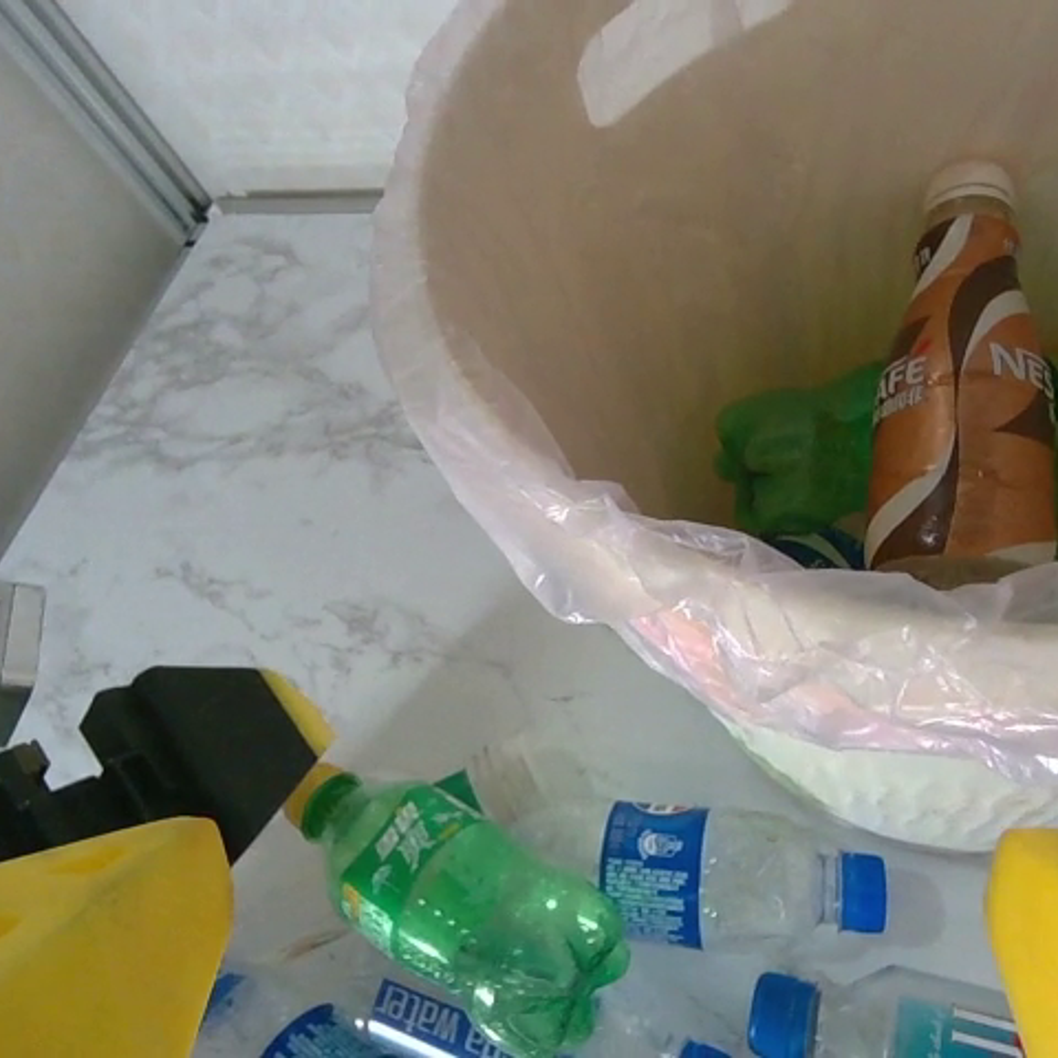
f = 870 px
Relative to the green bottle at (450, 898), which way is the white cap at (964, 177) in the photo: right or left?
A) right B) left
A) right
I need the image direction: is the label up or down from the white cap at (964, 177) in this shot?
A) up B) down
B) down
If the label were picked up and set down at the white cap at (964, 177), which way would it have moved across the image: left or right?
A) left B) right
B) right
Looking at this image, is the label too wide for a gripper whose fingers open to 20 millimeters?
A) Yes B) No
A) Yes
On the screen, to get to the green bottle, which vertical direction does the white cap at (964, 177) need to take?
A) up B) down
B) down
